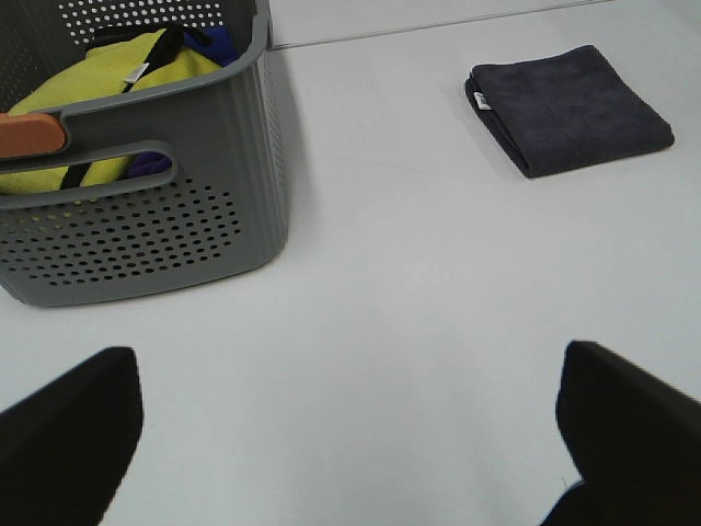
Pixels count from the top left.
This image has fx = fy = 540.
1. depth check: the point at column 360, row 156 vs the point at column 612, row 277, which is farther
the point at column 360, row 156
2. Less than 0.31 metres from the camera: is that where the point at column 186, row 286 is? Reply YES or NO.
NO
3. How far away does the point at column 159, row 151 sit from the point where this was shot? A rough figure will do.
0.32 metres
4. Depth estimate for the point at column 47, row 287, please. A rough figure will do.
0.40 metres
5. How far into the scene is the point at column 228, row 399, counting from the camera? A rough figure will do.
0.37 metres
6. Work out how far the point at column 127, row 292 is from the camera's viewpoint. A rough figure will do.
0.42 metres
